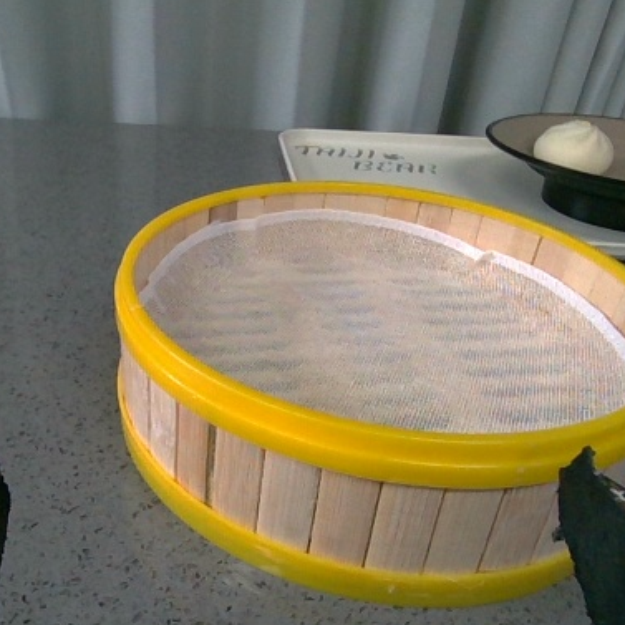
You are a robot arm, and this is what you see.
In gripper terms, how much left/right and up/down until the tool tip points at the yellow-rimmed wooden steamer basket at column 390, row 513? Use centimetres. Round it. Spell it out.
Right by four centimetres, down by seven centimetres.
How far should I advance the hand so its fingertips are level with the yellow-rimmed wooden steamer basket? Use centimetres. Round it. Spell it out.
Six centimetres.
